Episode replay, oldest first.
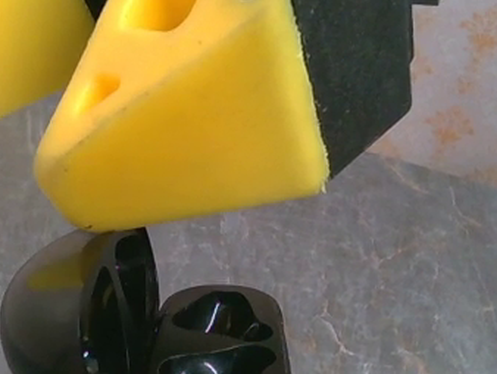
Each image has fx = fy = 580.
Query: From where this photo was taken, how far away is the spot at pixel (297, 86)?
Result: The depth of the spot at pixel (297, 86) is 7.5cm.
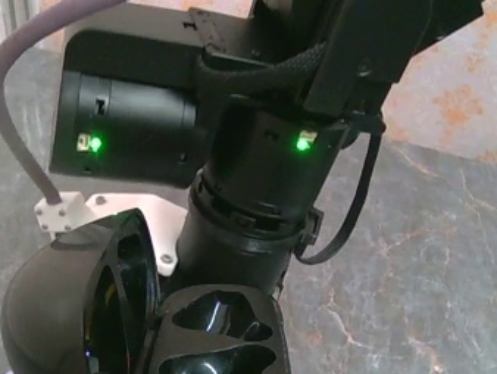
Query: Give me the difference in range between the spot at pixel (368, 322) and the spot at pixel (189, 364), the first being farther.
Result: The spot at pixel (368, 322) sits deeper in the scene than the spot at pixel (189, 364), by 38.2cm.
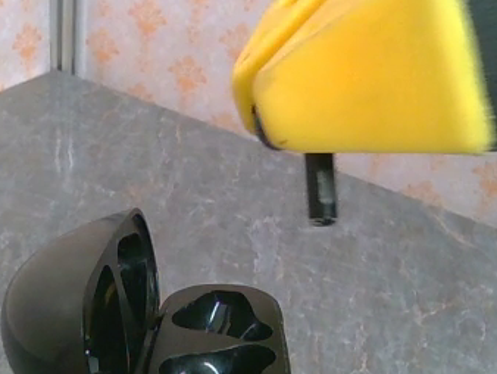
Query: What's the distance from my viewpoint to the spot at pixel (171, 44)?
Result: The distance between the camera and the spot at pixel (171, 44) comes out to 80.9cm.
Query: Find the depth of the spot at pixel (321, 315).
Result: The spot at pixel (321, 315) has a depth from the camera of 49.6cm.
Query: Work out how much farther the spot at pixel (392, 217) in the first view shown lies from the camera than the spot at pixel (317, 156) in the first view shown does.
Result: The range offset of the spot at pixel (392, 217) in the first view shown beyond the spot at pixel (317, 156) in the first view shown is 54.4cm.
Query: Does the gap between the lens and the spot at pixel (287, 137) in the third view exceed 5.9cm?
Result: Yes.
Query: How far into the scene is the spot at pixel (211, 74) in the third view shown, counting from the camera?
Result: Measured from the camera, the spot at pixel (211, 74) in the third view shown is 80.3cm away.
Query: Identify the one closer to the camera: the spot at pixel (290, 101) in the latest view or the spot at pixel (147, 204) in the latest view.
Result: Of the spot at pixel (290, 101) in the latest view and the spot at pixel (147, 204) in the latest view, nearest the camera position is the spot at pixel (290, 101) in the latest view.
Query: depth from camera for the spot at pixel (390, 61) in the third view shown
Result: The distance between the camera and the spot at pixel (390, 61) in the third view shown comes out to 9.8cm.
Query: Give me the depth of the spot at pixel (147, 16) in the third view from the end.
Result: The spot at pixel (147, 16) in the third view from the end appears at a camera distance of 7.9cm.
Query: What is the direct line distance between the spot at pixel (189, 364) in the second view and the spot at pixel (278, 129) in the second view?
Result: The Euclidean distance from the spot at pixel (189, 364) in the second view to the spot at pixel (278, 129) in the second view measures 16.6cm.
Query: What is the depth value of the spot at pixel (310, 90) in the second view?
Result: The distance between the lens and the spot at pixel (310, 90) in the second view is 20.9cm.
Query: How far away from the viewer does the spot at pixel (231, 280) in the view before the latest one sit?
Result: The camera sees the spot at pixel (231, 280) in the view before the latest one at a depth of 27.7cm.
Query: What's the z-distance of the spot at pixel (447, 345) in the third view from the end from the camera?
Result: Along the camera's viewing axis, the spot at pixel (447, 345) in the third view from the end is 48.5cm out.
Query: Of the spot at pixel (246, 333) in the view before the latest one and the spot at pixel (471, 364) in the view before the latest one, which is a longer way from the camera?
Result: Comparing the spot at pixel (246, 333) in the view before the latest one with the spot at pixel (471, 364) in the view before the latest one, the object at greater depth is the spot at pixel (471, 364) in the view before the latest one.
